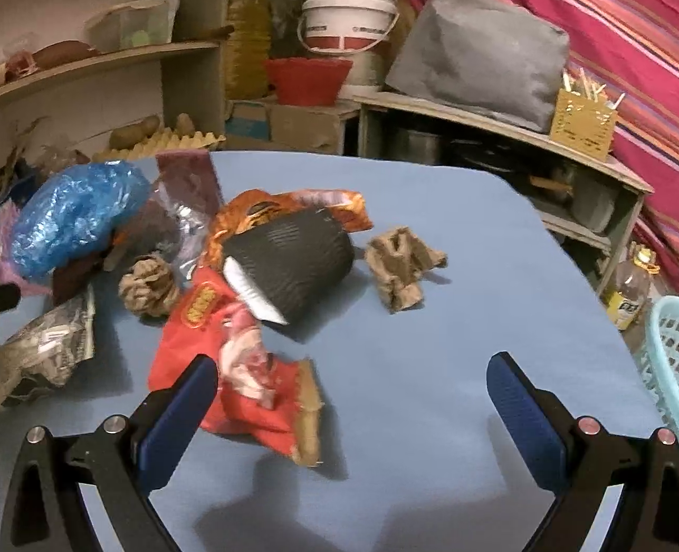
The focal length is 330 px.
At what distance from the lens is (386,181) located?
1.332 ft

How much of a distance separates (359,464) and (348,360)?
0.214 ft

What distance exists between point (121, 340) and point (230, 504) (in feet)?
0.433

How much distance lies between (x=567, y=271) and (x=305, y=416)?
28.6 centimetres

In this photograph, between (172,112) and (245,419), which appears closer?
(245,419)

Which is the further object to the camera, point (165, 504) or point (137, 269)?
point (137, 269)

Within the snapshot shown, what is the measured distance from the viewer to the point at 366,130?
2.496 ft

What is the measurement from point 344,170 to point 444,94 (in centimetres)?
53.9

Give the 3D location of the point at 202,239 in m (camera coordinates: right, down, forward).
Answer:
(-0.108, -0.028, 0.239)

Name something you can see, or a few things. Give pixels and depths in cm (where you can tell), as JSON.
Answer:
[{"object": "red snack wrapper", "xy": [238, 363], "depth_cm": 12.5}, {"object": "grey printed wrapper", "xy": [38, 347]}, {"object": "white bucket", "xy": [344, 20], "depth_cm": 72.9}]

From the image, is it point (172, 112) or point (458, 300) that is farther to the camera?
point (172, 112)

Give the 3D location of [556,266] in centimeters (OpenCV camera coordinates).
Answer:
(21.6, -0.8, 27.3)

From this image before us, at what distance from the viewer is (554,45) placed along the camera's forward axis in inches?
19.33

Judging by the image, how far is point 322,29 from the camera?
0.766 meters

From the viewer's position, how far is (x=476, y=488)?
12.2 centimetres

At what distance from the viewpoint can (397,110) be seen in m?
0.795

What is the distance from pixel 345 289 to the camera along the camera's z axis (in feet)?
0.777

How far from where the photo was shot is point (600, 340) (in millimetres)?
194
